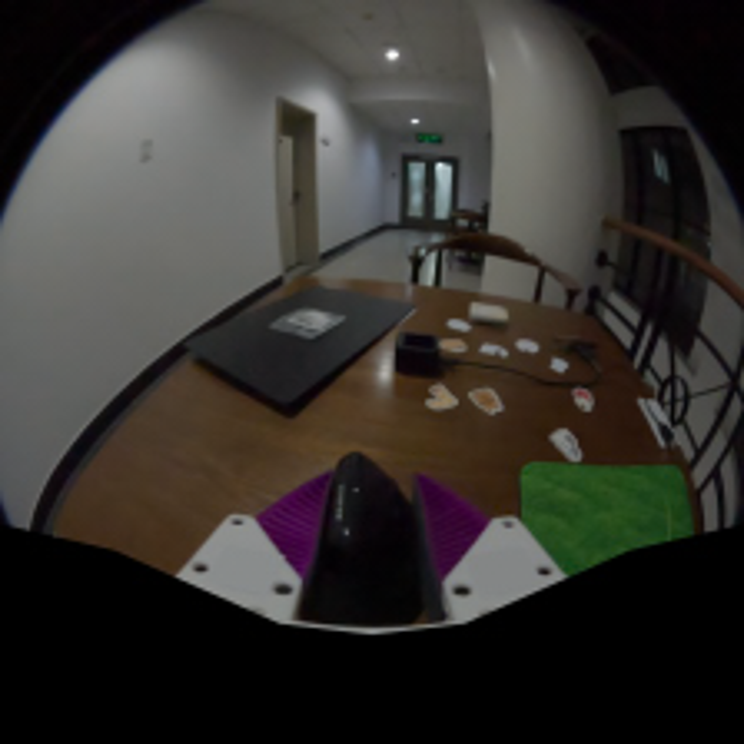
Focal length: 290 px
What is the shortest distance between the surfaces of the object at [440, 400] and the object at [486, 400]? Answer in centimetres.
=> 2
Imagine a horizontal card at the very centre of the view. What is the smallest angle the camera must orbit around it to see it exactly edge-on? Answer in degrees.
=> 35
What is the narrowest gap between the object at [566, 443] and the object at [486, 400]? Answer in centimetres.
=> 6
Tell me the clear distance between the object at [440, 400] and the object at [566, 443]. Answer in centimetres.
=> 10
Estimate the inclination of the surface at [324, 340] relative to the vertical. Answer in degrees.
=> 87
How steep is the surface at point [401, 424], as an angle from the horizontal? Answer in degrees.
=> 0
